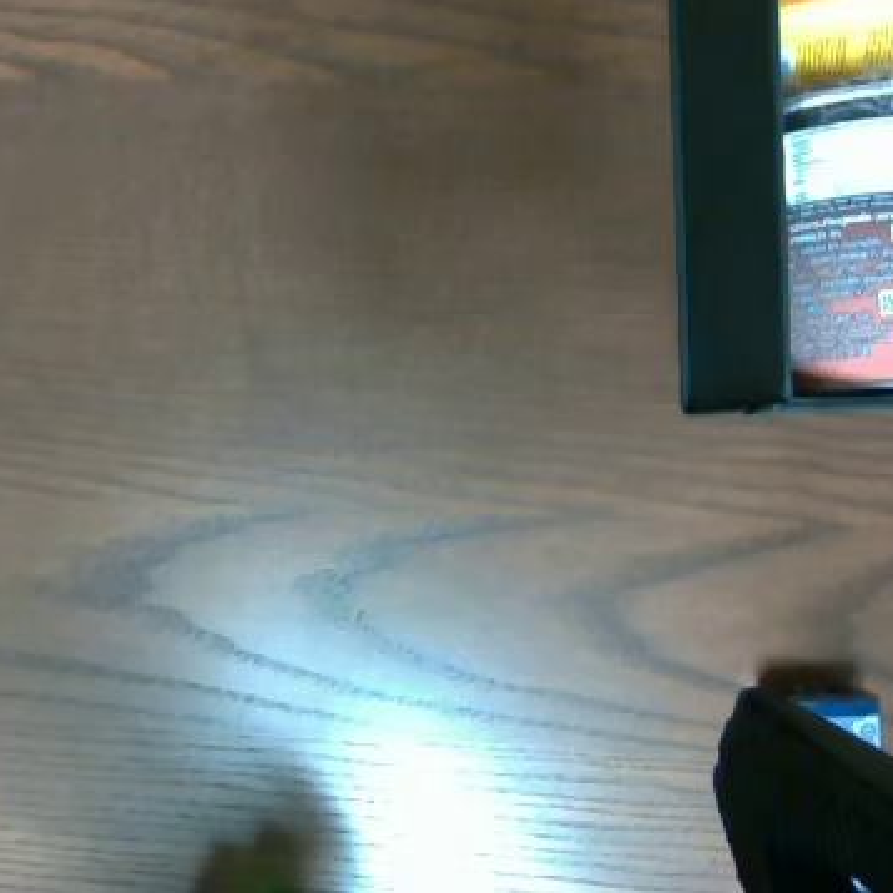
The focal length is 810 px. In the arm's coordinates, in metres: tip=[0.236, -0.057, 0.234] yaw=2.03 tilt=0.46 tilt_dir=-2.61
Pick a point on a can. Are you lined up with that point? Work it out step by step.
Can: at (864, 123)
Where the gripper would land: (357, 527)
Gap right in the image ≈ 0.167 m
Gap up in the image ≈ 0.143 m
Image right, in the arm's axes = (cos(yaw), sin(yaw)) = (cos(2.03), sin(2.03)) = (-0.443, 0.896)
Image up, in the arm's axes = (-sin(yaw), cos(yaw)) = (-0.896, -0.443)
Move = gap right × image right + gap up × image up = 0.167 × (-0.443, 0.896) + 0.143 × (-0.896, -0.443) = (-0.202, 0.086) m
Target = tip + move = (0.236, -0.057) + (-0.202, 0.086) = (0.034, 0.029) m
Length of the move = √((-0.202)² + 0.086²) = 0.220 m
Lined up (within 0.02 m)? 0.220 ≥ 0.02, so no
